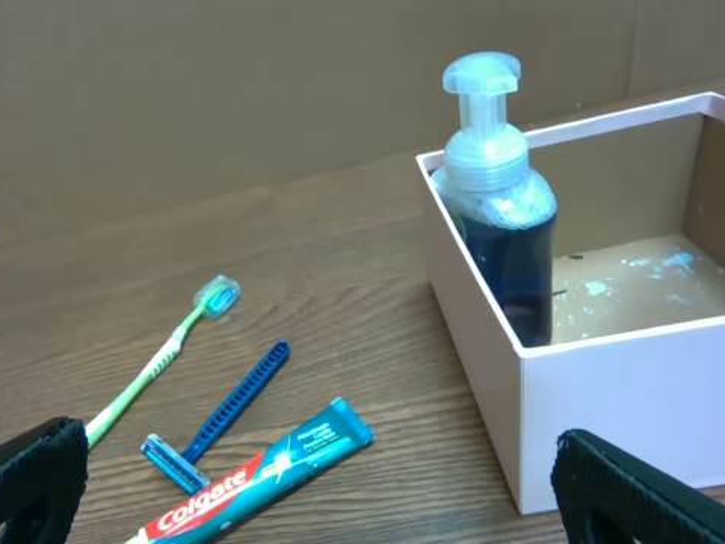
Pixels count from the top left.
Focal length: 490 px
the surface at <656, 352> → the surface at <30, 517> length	7.4 inches
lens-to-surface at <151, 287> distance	17.6 inches
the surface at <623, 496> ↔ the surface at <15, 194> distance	26.2 inches
